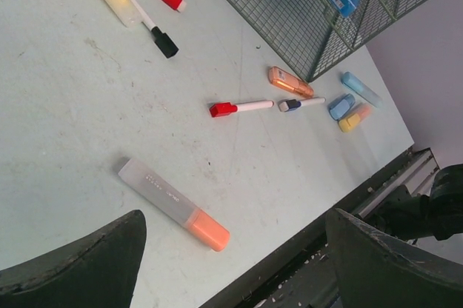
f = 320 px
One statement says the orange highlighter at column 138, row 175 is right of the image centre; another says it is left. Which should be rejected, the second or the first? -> the first
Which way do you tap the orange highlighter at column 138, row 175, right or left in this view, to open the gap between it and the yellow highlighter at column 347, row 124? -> left
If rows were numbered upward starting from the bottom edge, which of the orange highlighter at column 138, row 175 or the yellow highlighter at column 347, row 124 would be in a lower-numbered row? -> the orange highlighter
